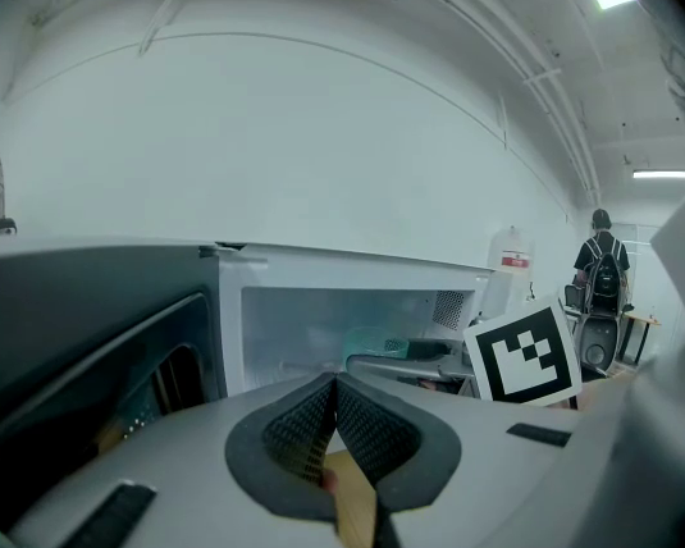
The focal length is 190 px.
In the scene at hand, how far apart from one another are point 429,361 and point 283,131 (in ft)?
2.83

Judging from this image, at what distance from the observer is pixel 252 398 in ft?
0.23

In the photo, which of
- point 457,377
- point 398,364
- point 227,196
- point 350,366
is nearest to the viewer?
point 457,377

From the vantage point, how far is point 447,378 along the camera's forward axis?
0.13 m

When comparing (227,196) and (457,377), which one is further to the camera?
(227,196)

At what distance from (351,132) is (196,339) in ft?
3.10

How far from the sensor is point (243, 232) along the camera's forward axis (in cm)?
65.0

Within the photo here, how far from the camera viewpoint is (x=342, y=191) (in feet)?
2.51

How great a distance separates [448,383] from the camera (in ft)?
0.42

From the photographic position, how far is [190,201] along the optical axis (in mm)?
561

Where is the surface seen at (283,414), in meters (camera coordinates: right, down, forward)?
(-0.022, 0.054, 0.062)

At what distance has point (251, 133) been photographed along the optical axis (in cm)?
60.3

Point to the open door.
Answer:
(60,336)

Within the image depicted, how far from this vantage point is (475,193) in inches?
42.44

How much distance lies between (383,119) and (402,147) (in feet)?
0.55

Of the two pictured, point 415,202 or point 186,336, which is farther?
point 415,202

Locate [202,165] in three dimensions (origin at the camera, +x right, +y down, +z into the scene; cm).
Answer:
(-50.5, -40.4, 55.7)

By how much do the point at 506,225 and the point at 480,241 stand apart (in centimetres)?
41.0
